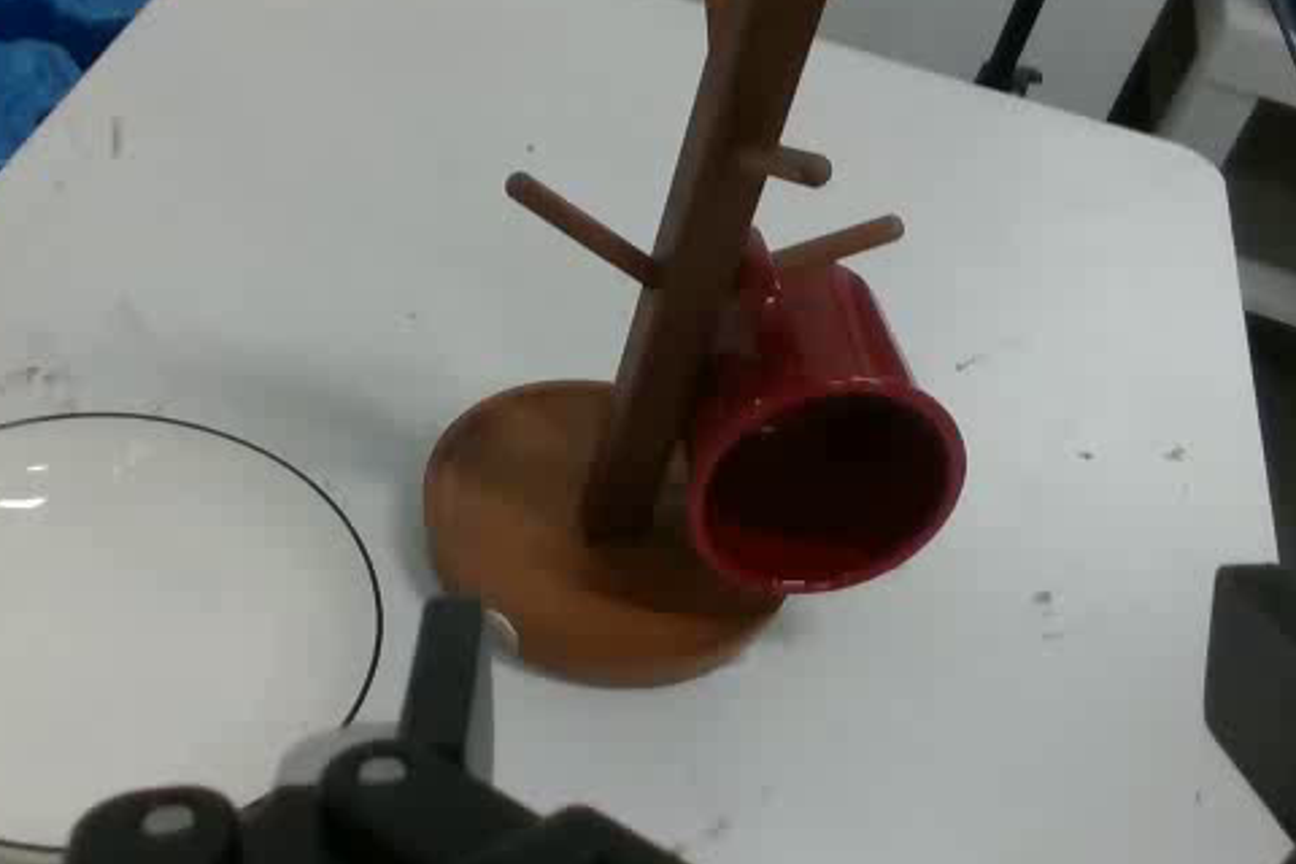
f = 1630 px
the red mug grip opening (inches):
3.7
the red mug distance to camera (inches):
24.9
